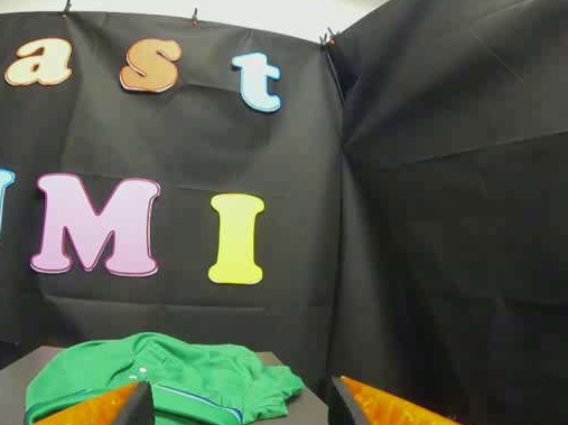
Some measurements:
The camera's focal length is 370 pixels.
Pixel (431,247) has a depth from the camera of 34.3 inches.
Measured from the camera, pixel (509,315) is 25.1 inches away.
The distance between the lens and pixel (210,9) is 47.5 inches.
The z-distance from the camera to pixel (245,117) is 46.1 inches.
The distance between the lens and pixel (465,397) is 27.3 inches.
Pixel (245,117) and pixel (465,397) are 44.5 inches apart.
